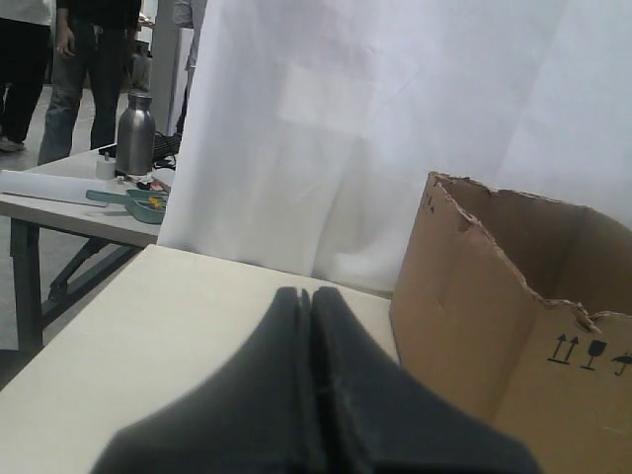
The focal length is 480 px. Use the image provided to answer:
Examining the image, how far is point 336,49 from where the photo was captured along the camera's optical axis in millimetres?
529

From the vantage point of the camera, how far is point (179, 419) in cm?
6.0

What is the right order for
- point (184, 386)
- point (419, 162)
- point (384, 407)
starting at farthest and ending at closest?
1. point (419, 162)
2. point (184, 386)
3. point (384, 407)

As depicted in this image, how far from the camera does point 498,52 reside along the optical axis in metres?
0.517

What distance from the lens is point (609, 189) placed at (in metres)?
0.554

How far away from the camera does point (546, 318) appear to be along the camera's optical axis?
266 mm

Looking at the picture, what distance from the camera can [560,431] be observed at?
29.6 centimetres

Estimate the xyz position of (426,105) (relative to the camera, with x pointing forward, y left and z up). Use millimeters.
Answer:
(544, -125, 123)

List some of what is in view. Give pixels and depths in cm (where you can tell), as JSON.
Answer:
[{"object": "steel bottle", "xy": [134, 133]}, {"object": "cardboard box", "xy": [494, 327], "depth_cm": 30.5}]

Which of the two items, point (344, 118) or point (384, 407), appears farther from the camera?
point (344, 118)

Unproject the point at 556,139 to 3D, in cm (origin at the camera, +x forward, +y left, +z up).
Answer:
(54.3, -26.8, 8.3)

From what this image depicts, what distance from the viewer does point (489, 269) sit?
0.323m

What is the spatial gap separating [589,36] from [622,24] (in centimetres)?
3.3

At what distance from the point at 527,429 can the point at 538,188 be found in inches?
13.27

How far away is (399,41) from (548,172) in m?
0.224

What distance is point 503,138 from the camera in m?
0.549

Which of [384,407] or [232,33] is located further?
[232,33]

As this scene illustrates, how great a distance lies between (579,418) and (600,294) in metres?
0.235
